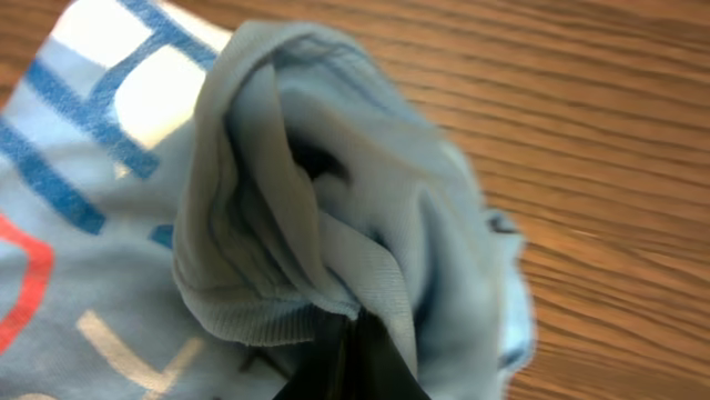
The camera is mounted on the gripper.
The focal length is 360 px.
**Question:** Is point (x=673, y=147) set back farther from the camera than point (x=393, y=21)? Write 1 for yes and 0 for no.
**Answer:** 1

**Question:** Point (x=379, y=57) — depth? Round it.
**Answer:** Approx. 14 centimeters

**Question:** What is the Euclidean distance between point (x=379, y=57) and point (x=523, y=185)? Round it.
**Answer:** Approx. 8 centimeters

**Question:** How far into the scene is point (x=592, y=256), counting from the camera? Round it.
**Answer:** Approx. 16 centimeters

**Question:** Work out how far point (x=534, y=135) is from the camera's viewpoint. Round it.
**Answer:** Approx. 15 centimeters

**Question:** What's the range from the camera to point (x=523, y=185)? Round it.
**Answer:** Approx. 15 centimeters

